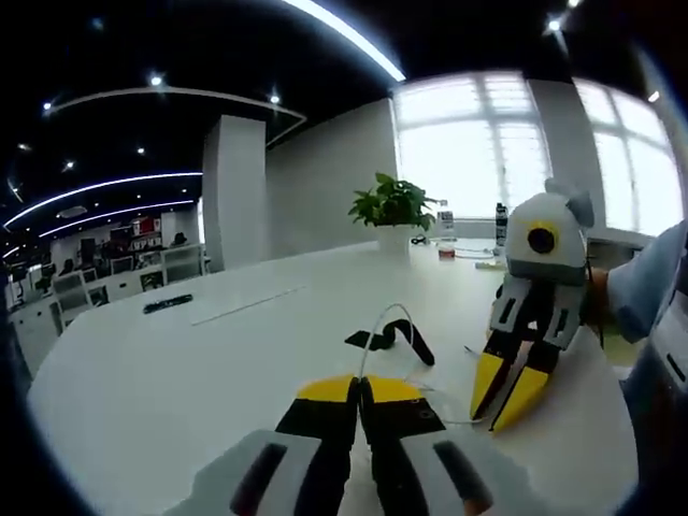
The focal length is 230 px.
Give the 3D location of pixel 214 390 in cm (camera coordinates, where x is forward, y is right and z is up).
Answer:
(16.4, -13.4, -11.3)

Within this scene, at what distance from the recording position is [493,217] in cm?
196.4

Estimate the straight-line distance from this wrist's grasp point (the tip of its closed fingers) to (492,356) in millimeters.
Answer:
99

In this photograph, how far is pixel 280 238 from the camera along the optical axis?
12.143 ft

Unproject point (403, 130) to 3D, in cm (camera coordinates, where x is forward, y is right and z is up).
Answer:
(229.4, 57.8, 168.0)

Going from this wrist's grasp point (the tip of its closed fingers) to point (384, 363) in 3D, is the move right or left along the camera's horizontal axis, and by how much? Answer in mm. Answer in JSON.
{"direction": "right", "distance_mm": 31}

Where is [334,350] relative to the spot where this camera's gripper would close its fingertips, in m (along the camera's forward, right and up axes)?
(0.118, -0.020, -0.038)

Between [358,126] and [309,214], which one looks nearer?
[358,126]

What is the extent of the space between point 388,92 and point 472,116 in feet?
3.596

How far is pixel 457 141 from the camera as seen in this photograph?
1.989 meters

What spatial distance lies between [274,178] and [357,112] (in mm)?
1853

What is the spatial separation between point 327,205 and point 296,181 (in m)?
0.789

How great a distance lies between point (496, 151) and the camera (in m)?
1.780

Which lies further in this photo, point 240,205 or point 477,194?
point 240,205

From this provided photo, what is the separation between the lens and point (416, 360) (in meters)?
0.210

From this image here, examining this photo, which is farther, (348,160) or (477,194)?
(348,160)

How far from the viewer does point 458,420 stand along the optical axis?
0.398ft

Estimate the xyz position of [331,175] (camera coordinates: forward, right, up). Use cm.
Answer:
(289.1, -32.0, 130.1)

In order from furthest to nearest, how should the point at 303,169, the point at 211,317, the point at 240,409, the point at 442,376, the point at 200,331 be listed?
the point at 303,169 > the point at 211,317 > the point at 200,331 > the point at 442,376 > the point at 240,409

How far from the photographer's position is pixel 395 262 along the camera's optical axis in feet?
2.467

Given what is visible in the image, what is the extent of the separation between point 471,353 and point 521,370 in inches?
4.14

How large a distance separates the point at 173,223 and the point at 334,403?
18.633 ft

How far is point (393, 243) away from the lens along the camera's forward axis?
939 mm

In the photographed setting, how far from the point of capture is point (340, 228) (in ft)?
9.748

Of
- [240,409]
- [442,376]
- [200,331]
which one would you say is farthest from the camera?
[200,331]

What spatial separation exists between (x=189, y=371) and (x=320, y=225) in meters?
3.076

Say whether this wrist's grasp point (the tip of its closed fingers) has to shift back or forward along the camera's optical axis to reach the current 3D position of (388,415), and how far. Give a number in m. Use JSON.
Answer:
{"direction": "back", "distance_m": 0.051}
